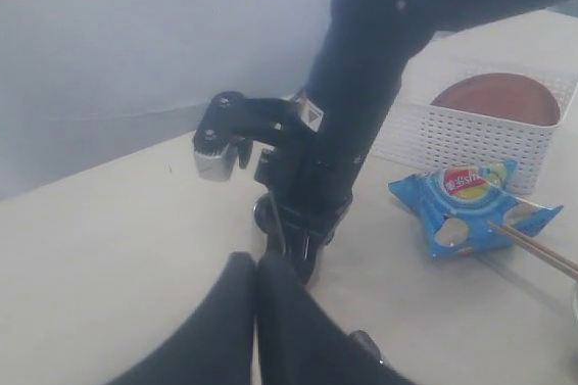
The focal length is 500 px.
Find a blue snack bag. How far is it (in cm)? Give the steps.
Location: (455, 201)
Endpoints: (470, 165), (484, 250)
Apparent size = √((484 − 470)² + (250 − 165)²) = 86 px
Real size ≈ 8.1 cm
Depth = focal length × real size ÷ apparent size = 500 × 8.1 ÷ 86 = 47.1 cm
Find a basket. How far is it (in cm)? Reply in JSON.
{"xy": [423, 136], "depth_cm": 57.9}
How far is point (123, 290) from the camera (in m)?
0.50
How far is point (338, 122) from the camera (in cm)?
37.2
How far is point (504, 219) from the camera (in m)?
0.47
